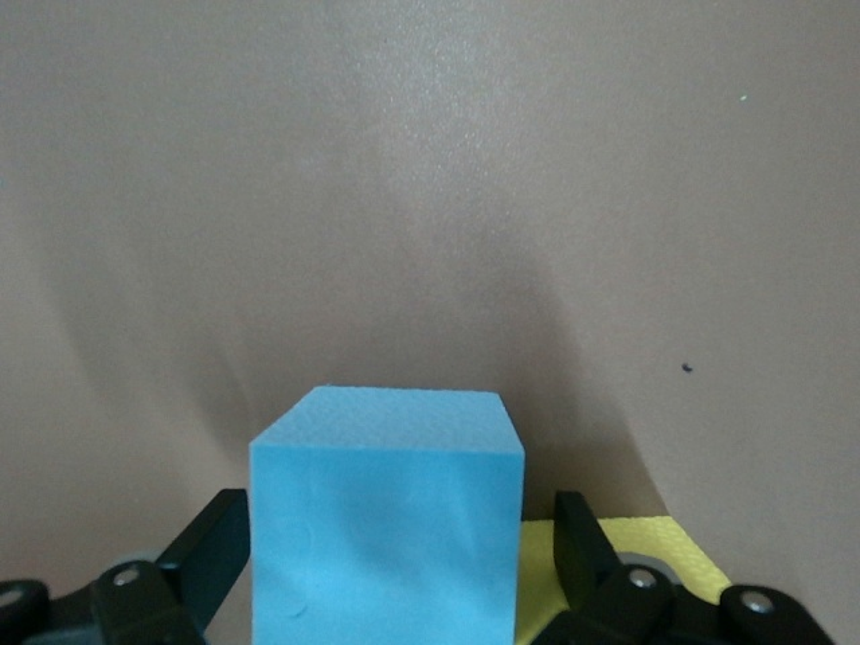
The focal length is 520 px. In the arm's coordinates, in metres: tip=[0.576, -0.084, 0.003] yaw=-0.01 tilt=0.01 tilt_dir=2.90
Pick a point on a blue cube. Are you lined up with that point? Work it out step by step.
Blue cube: pixel (386, 526)
Going straight down, the gripper lands at: (401, 525)
Gap right in the image ≈ 0.001 m
Gap up in the image ≈ 0.024 m
Image right, in the arm's axes = (cos(yaw), sin(yaw)) = (cos(-0.01), sin(-0.01)) = (1.000, -0.010)
Image up, in the arm's axes = (-sin(yaw), cos(yaw)) = (0.010, 1.000)
Move = gap right × image right + gap up × image up = 0.001 × (1.000, -0.010) + 0.024 × (0.010, 1.000) = (0.001, 0.024) m
New position = tip + move = (0.576, -0.084) + (0.001, 0.024) = (0.577, -0.060) m
Distance to move = √(0.001² + 0.024²) = 0.024 m
Lined up (within 0.02 m)? 0.024 ≥ 0.02, so no
